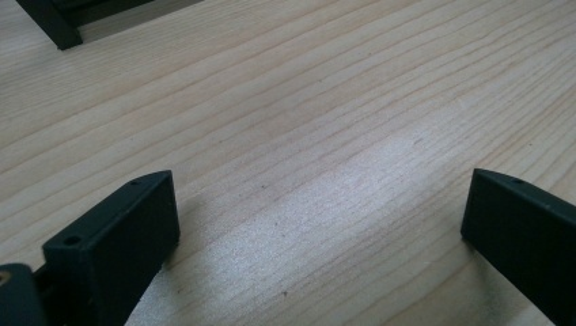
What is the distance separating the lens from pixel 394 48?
0.12 metres

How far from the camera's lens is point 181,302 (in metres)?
0.07

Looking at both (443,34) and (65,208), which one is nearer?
(65,208)

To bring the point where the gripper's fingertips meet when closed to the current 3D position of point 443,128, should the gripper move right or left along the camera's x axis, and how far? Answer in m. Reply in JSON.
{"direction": "right", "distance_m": 0.043}

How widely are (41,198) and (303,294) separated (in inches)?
3.24

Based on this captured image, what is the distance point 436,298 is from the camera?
0.246 feet

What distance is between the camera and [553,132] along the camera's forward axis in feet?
0.32

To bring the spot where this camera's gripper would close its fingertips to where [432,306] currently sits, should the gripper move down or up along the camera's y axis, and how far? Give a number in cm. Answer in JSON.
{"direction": "down", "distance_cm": 2.9}

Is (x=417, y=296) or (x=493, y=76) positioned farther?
(x=493, y=76)

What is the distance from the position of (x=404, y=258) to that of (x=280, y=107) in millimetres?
61

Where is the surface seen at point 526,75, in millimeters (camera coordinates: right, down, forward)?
(90, -33, 111)

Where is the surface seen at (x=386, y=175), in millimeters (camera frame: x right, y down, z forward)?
(30, 4, 91)

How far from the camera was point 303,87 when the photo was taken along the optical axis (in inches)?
4.24

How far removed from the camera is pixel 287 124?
10.0 cm

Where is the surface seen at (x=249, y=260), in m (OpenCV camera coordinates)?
(-0.010, 0.026, 0.080)

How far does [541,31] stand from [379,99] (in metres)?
0.08

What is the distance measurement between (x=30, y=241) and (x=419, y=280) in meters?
0.11

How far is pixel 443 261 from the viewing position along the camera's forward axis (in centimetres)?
7.9

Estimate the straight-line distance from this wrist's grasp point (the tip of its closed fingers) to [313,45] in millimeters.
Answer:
55

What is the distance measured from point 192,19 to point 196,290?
108 millimetres

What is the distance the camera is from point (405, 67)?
112 mm

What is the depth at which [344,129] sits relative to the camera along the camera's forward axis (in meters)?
0.10

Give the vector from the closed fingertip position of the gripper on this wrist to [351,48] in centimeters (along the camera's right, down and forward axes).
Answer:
(1.6, -5.3, 0.4)

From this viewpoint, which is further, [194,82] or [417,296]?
[194,82]

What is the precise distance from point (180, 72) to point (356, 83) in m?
0.07
